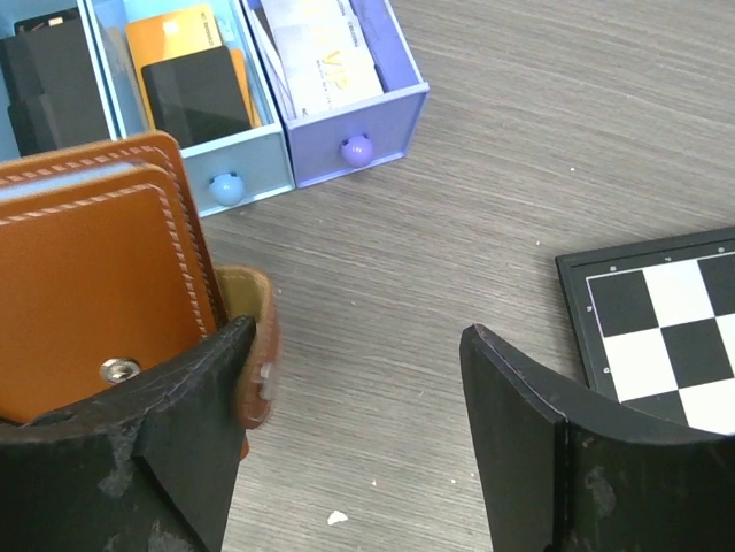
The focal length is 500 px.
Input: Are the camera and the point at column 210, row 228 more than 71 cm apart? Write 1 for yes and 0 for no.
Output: 0
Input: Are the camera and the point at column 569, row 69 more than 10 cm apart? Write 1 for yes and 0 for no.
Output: 1
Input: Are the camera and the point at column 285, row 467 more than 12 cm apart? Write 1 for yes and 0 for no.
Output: 1
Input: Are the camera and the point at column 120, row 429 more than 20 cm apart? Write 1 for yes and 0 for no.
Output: 0
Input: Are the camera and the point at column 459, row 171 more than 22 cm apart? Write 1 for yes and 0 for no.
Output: 1
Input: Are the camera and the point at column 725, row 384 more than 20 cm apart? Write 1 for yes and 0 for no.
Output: 1
